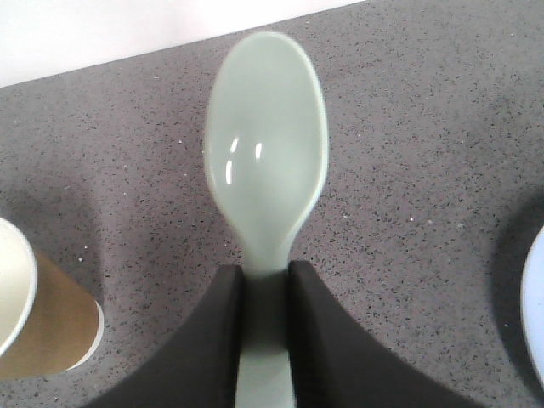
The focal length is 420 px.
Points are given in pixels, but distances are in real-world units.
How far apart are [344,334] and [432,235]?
0.29 meters

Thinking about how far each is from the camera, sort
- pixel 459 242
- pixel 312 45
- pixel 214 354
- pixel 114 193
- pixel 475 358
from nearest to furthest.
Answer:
pixel 214 354 < pixel 475 358 < pixel 459 242 < pixel 114 193 < pixel 312 45

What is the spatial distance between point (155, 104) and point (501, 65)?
0.34 metres

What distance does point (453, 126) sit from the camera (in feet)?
1.27

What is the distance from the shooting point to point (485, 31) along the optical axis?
0.44 meters

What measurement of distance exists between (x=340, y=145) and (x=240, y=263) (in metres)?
0.14

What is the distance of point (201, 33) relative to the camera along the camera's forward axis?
441mm

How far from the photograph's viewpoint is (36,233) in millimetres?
355

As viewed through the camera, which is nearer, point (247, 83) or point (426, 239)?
point (247, 83)

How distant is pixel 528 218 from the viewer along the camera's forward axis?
34.4cm

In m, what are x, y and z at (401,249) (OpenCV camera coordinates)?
(0.111, 0.050, 0.338)

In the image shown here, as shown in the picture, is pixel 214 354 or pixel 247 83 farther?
pixel 247 83

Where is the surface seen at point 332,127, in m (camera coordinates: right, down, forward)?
(0.065, -0.056, 0.392)

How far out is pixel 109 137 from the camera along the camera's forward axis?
0.40 meters

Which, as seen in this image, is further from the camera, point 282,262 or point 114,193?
point 114,193

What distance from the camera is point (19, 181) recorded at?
37.8 cm

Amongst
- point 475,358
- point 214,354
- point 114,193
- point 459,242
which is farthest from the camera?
point 114,193

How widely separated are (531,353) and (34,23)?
0.47 m

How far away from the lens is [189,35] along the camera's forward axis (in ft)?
1.44

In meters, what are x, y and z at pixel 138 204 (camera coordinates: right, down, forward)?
(-0.108, 0.015, 0.363)

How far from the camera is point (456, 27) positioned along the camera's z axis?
0.44 meters

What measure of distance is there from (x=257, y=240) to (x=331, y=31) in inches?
15.30

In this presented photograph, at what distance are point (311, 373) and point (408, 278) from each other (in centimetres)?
27.1
